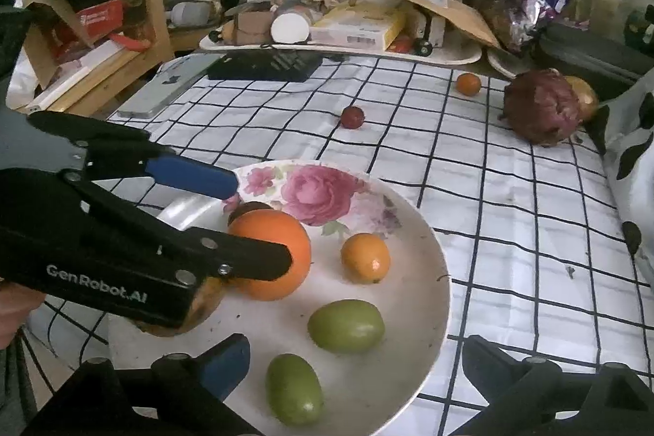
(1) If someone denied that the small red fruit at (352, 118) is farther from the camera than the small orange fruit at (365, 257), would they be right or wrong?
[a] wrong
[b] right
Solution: a
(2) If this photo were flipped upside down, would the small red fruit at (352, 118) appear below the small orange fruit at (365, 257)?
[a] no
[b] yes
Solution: b
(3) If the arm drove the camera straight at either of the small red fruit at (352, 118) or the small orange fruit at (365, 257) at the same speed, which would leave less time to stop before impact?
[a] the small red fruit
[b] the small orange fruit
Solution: b
